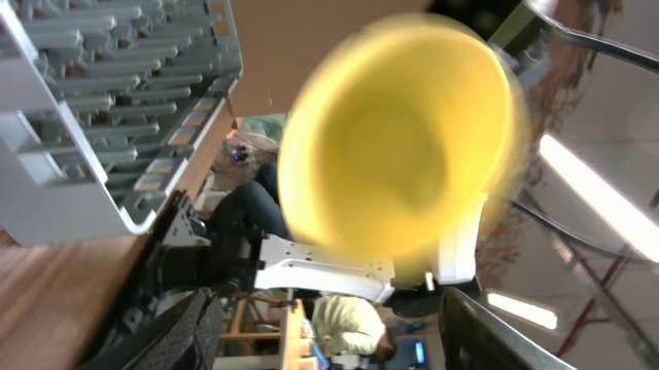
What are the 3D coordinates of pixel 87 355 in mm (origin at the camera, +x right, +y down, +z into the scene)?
(-262, 182, 355)

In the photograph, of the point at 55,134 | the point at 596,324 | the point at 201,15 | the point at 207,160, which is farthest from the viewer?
the point at 596,324

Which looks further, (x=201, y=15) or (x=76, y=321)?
(x=201, y=15)

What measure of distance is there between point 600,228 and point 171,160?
3.211 metres

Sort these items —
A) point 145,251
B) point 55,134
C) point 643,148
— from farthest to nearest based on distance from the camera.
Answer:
point 643,148 > point 145,251 > point 55,134

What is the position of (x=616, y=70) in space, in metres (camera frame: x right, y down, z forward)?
(1.885, -0.767, 2.186)

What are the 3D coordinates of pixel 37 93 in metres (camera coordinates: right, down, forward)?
(-0.187, -0.059, 0.210)

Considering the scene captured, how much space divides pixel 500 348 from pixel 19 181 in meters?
0.330

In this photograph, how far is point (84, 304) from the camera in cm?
35.5

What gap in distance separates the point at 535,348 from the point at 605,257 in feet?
11.418

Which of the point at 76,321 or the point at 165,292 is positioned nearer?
the point at 76,321

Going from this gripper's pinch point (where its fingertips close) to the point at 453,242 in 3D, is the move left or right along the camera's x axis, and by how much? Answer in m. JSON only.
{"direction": "right", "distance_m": 0.150}

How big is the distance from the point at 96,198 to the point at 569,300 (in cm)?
382.6

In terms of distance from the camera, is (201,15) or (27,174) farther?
(201,15)

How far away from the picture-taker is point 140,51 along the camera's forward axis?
0.410 meters

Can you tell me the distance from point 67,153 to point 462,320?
0.285 metres

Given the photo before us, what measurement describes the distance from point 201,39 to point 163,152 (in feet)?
0.916

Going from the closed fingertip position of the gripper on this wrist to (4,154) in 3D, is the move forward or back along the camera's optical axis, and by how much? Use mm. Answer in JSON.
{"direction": "forward", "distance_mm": 142}

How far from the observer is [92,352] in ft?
1.187

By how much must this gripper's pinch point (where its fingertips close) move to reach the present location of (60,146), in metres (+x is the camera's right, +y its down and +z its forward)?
(-0.193, -0.062, 0.142)

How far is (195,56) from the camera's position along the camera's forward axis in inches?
23.30

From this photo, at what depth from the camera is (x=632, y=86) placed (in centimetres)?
217.3

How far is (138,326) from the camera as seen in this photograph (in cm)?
39.4

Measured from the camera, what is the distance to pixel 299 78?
80.7 centimetres

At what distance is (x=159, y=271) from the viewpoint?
44.3 centimetres

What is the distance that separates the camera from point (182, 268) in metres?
0.449

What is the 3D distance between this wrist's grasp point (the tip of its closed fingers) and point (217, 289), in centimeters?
38.0
